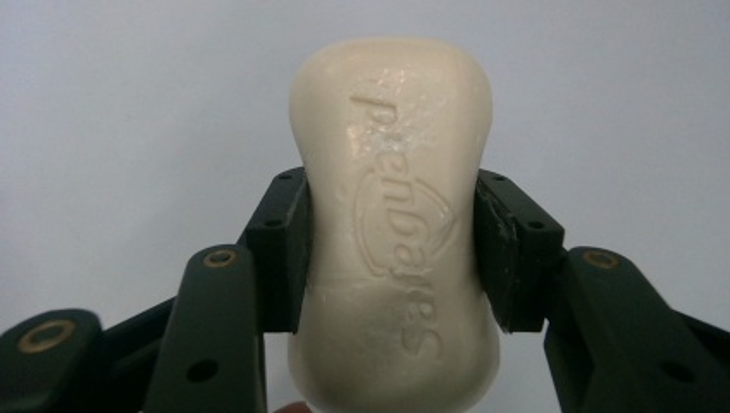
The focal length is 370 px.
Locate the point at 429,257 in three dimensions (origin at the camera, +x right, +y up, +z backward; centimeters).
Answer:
(1.4, -1.1, -7.9)

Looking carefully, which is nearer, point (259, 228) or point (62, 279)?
point (259, 228)

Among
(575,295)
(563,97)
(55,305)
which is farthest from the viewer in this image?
(563,97)

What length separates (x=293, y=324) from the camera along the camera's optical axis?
0.255ft

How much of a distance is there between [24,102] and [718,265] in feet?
1.091

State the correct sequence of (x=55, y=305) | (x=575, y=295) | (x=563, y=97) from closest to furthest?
(x=575, y=295) < (x=55, y=305) < (x=563, y=97)

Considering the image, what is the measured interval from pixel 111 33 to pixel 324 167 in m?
0.173

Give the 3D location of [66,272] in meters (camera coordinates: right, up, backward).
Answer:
(-0.130, -0.029, -0.162)

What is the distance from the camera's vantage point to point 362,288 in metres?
0.078

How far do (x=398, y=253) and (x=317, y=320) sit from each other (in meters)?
0.023

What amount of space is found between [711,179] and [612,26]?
0.089 m

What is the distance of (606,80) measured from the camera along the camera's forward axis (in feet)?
0.601

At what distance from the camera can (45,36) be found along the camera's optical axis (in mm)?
181

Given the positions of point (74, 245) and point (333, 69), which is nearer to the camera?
point (333, 69)

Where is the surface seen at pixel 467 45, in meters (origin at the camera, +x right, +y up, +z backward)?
(0.052, 0.080, -0.185)

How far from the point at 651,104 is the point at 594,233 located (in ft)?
0.237

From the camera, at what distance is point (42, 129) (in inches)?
6.79

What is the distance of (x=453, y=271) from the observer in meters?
0.081

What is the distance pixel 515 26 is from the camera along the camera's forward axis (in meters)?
0.187

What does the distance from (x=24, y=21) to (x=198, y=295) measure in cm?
21.1

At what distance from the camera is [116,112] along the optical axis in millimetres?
175

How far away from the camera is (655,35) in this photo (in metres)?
0.189

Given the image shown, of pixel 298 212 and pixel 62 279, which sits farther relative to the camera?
pixel 62 279
